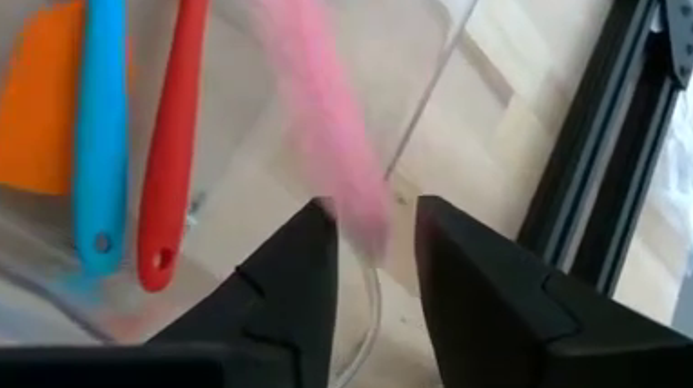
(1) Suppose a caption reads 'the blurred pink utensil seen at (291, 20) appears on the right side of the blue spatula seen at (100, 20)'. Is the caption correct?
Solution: Yes
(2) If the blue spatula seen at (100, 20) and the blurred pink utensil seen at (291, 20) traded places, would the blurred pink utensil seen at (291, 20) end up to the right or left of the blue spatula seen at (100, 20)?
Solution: Left
